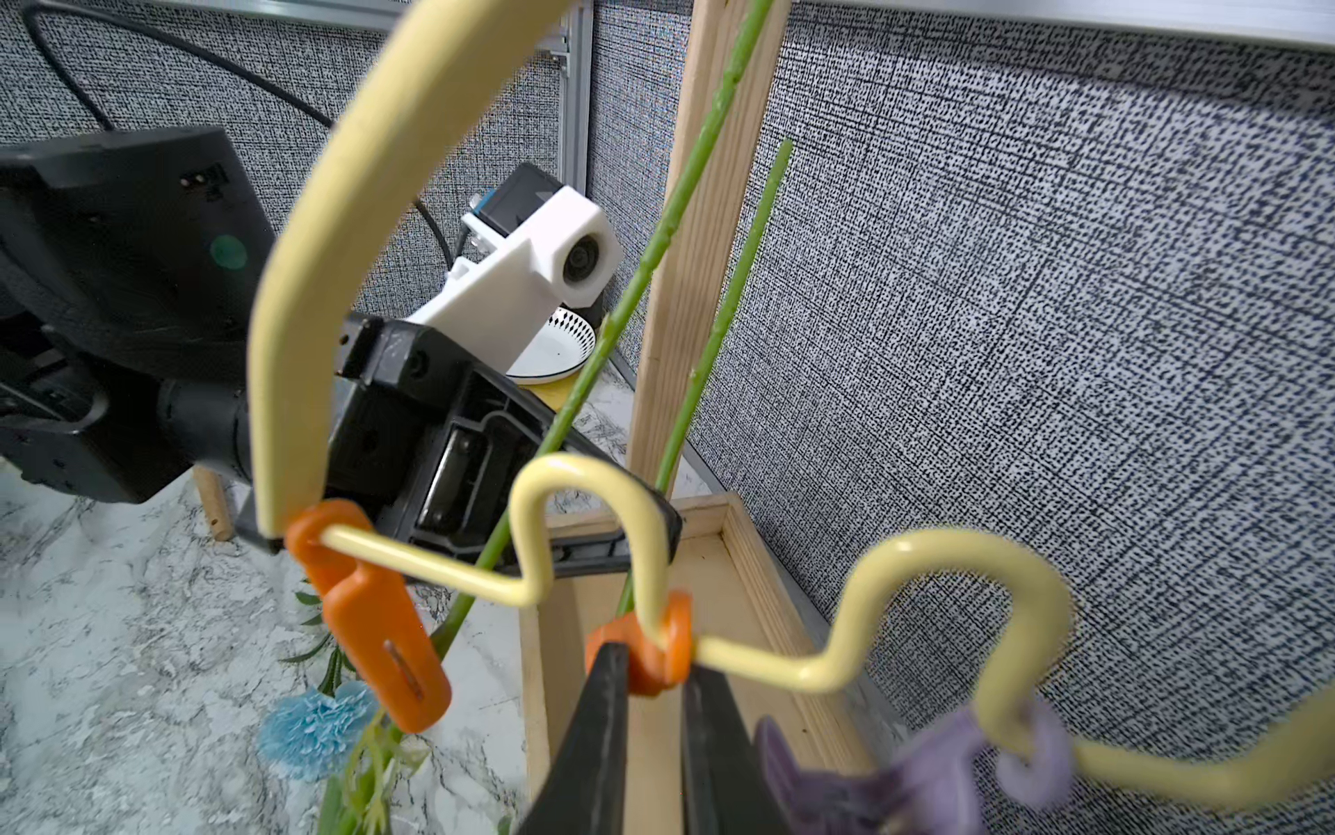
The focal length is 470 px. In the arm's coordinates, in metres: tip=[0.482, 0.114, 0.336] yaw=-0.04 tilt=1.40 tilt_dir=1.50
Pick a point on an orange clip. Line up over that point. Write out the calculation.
Orange clip: pixel (373, 621)
Spot straight below the gripper: (655, 673)
Error right in the picture ≈ -0.068 m
Error up in the picture ≈ 0.017 m
Picture right, in the arm's axes = (cos(yaw), sin(yaw)) = (cos(-0.04), sin(-0.04)) = (0.999, -0.040)
Picture up, in the arm's axes = (-sin(yaw), cos(yaw)) = (0.040, 0.999)
Move = error right · picture right + error up · picture up = -0.068 · (0.999, -0.040) + 0.017 · (0.040, 0.999) = (-0.067, 0.020) m
Goal = tip + move = (0.482, 0.114) + (-0.067, 0.020) = (0.415, 0.134) m
Length of the move = √((-0.067)² + 0.020²) = 0.070 m
Lined up before moving (within 0.02 m)? 0.070 ≥ 0.02, so no
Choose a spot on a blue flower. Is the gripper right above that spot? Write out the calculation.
Blue flower: pixel (313, 728)
Spot straight below the gripper: (655, 673)
Error right in the picture ≈ -0.185 m
Error up in the picture ≈ 0.085 m (measured parallel to the ground, though from here the point appears below the landing spot)
Picture right, in the arm's axes = (cos(yaw), sin(yaw)) = (cos(-0.04), sin(-0.04)) = (0.999, -0.040)
Picture up, in the arm's axes = (-sin(yaw), cos(yaw)) = (0.040, 0.999)
Move = error right · picture right + error up · picture up = -0.185 · (0.999, -0.040) + 0.085 · (0.040, 0.999) = (-0.181, 0.092) m
Goal = tip + move = (0.482, 0.114) + (-0.181, 0.092) = (0.301, 0.206) m
Length of the move = √((-0.181)² + 0.092²) = 0.203 m
Lined up (within 0.02 m)? 0.203 ≥ 0.02, so no
